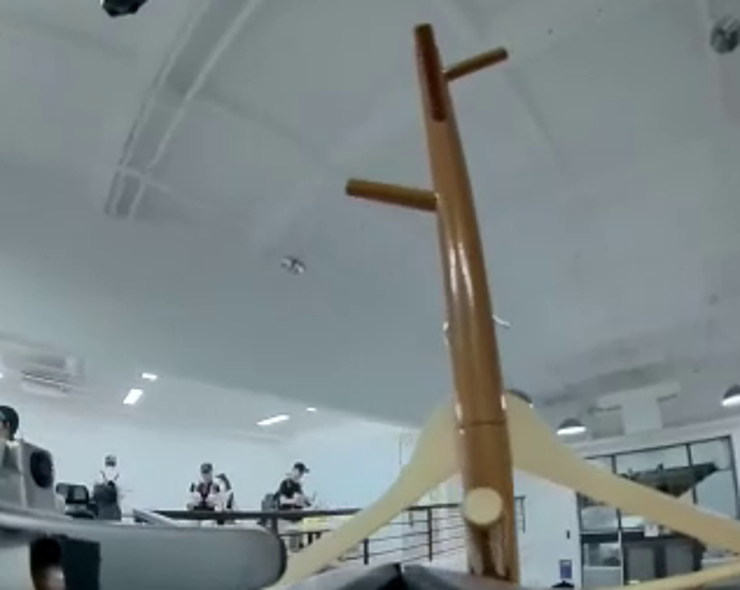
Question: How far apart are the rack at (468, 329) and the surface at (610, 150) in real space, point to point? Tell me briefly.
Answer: That's roughly 3.09 m.

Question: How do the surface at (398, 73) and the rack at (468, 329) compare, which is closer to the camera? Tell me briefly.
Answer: The rack at (468, 329) is nearer.

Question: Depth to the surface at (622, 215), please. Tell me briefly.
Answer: Maybe 2.88 m.

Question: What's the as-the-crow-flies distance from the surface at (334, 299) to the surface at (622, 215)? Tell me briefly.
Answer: Just about 3.00 m.

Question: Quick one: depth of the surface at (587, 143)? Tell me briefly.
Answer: 2.45 m, roughly.

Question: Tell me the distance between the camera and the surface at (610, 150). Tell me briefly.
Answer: Around 2.44 m.

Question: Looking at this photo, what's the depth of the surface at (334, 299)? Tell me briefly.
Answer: That's 3.95 m.

